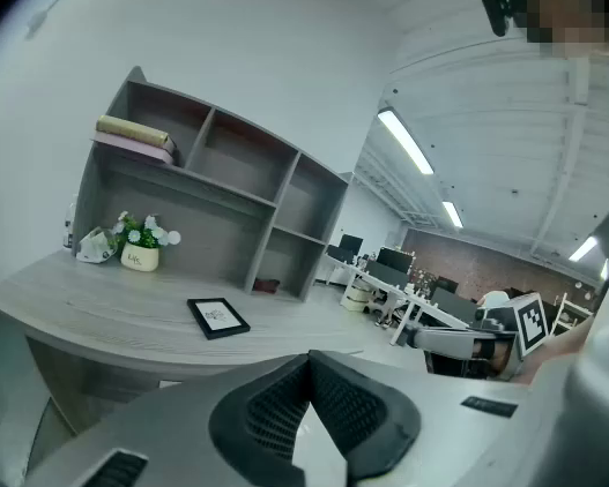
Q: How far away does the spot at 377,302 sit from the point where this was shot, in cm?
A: About 347.2 centimeters from the camera.
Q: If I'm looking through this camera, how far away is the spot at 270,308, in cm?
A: 57.9 centimeters, roughly.
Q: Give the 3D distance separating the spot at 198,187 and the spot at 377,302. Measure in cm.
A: I'd say 381.4 centimeters.
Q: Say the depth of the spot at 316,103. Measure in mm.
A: It's roughly 716 millimeters from the lens.
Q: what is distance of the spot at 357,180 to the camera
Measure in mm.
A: About 3902 millimeters from the camera.
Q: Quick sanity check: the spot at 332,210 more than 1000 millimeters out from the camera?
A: No.
